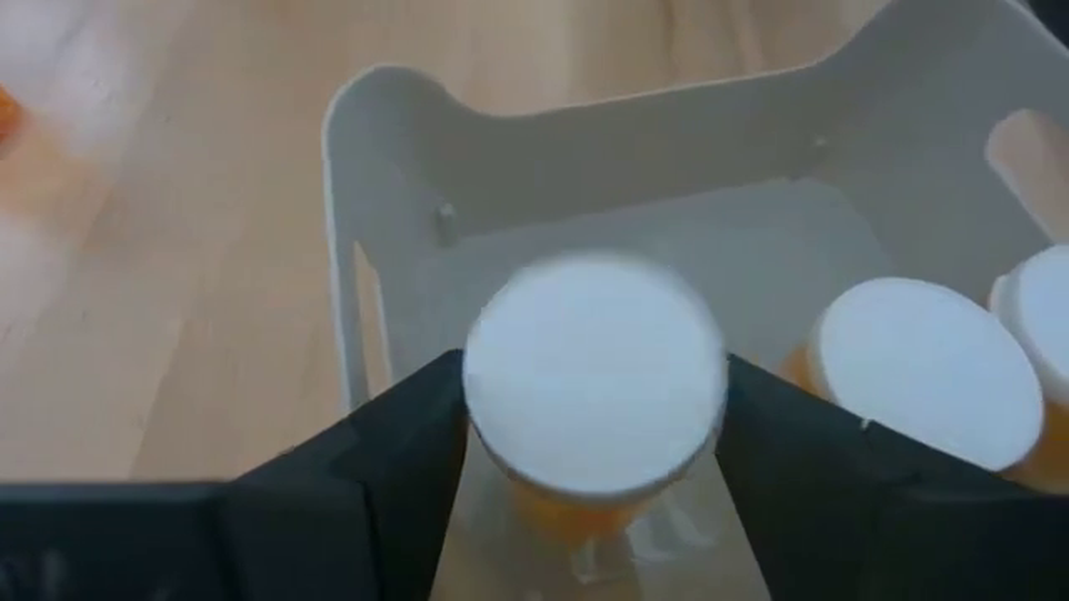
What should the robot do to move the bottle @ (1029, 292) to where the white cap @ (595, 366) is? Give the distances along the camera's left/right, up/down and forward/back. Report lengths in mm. Left by 107 mm; down by 13 mm; back by 33 mm.
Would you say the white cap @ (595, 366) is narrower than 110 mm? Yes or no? Yes.
